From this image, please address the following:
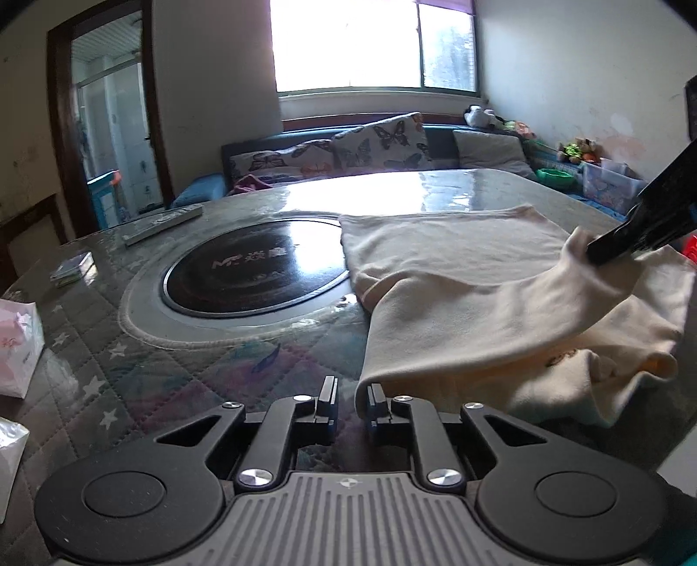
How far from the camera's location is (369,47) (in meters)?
2.11

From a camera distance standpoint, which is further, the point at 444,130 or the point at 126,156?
the point at 126,156

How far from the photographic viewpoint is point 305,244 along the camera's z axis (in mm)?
367

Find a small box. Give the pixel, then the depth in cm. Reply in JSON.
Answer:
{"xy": [72, 270], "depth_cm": 34.3}

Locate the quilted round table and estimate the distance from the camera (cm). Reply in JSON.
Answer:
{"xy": [153, 370], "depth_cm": 20.0}

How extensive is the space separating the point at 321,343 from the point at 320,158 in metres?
1.74

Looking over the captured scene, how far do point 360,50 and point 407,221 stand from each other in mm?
2699

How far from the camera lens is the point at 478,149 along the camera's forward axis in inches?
76.01

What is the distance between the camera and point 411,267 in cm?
29.1

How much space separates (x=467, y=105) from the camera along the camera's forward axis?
250.3cm

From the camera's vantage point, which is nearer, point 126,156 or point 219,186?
point 219,186

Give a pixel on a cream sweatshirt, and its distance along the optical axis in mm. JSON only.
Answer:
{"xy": [458, 257], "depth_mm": 304}

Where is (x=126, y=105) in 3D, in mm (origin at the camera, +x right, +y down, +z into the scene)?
(-2450, -2228, 2416)

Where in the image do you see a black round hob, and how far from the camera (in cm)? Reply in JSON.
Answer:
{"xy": [253, 270], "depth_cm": 32.2}

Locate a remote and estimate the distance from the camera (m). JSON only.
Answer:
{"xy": [166, 222], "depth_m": 0.470}

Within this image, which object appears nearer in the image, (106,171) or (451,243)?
(451,243)

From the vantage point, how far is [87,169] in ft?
7.51

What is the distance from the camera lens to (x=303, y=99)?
216.7cm

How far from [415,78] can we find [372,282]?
9.872 ft

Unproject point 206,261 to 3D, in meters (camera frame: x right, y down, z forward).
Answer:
(-0.165, -0.053, 0.350)

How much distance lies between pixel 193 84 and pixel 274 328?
197.6 centimetres

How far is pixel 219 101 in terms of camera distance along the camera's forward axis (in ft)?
5.03
